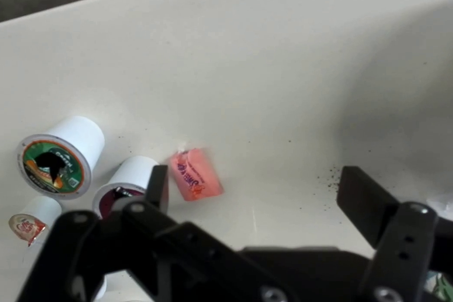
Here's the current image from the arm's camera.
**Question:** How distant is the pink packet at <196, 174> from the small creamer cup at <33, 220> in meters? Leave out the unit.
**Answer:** 0.135

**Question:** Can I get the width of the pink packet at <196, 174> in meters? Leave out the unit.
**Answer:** 0.032

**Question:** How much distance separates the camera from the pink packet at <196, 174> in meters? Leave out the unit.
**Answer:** 0.241

